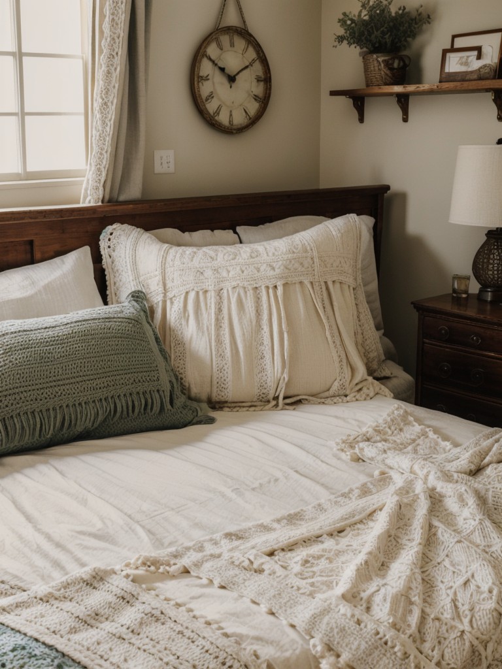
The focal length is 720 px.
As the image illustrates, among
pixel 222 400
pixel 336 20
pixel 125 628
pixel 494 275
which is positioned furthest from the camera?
pixel 336 20

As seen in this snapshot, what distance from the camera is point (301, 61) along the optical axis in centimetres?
310

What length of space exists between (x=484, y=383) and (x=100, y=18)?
1780 millimetres

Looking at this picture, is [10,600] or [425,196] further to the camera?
[425,196]

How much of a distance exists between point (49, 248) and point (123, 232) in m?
0.24

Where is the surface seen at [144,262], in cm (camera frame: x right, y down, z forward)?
(-33, -22, 223)

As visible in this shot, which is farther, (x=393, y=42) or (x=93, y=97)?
(x=393, y=42)

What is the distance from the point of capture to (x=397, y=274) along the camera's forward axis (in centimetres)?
315

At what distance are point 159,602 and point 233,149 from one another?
6.92 feet

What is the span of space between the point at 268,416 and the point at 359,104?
161 centimetres

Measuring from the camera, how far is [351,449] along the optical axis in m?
1.83

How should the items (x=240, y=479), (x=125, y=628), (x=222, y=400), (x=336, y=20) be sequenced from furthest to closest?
(x=336, y=20), (x=222, y=400), (x=240, y=479), (x=125, y=628)

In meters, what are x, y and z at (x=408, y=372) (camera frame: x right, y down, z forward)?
(0.70, 0.17, 3.18)

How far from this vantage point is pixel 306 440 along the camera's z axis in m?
1.90

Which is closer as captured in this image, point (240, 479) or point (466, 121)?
point (240, 479)

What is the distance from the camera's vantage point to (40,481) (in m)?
1.66

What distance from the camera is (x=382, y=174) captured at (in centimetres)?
311

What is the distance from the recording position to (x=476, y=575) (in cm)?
129

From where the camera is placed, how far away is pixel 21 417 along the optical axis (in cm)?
173

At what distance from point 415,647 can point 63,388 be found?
104cm

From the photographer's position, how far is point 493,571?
1295 mm

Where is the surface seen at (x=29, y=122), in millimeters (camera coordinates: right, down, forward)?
(-744, -713, 2406)

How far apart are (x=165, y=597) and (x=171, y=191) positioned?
1.84m
